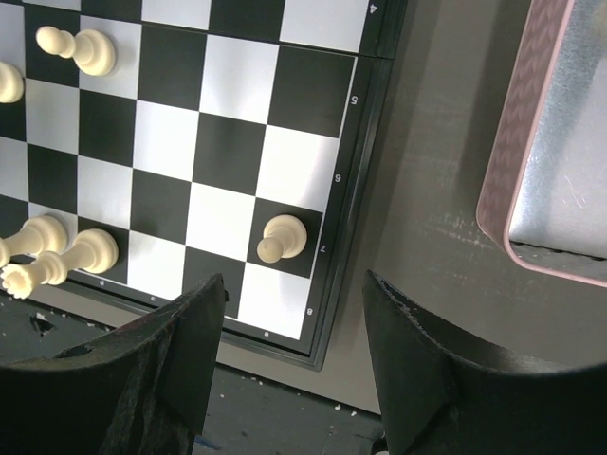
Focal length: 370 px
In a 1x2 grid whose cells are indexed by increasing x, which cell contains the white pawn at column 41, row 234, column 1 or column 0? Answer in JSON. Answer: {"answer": "column 0"}
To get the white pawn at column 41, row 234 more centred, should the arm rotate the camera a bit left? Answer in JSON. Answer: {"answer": "yes"}
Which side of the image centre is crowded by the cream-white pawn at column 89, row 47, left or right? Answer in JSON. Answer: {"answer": "left"}
